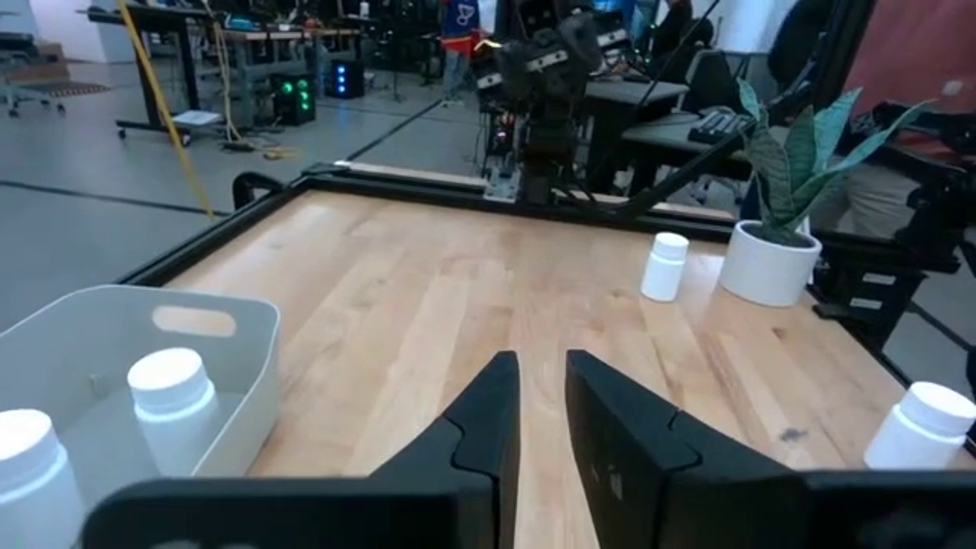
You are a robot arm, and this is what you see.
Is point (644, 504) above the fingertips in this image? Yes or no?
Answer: No.
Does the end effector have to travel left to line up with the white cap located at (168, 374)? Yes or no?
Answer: Yes.
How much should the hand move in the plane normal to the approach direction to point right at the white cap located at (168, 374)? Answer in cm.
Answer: 19.1 cm to the left and 8.7 cm down.
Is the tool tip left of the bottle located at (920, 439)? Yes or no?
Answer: Yes.
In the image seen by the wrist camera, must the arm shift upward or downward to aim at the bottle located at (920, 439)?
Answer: Down.
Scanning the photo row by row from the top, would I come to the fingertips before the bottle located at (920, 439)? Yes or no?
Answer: Yes.
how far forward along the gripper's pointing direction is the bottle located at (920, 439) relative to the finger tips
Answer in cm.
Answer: 17.9 cm.
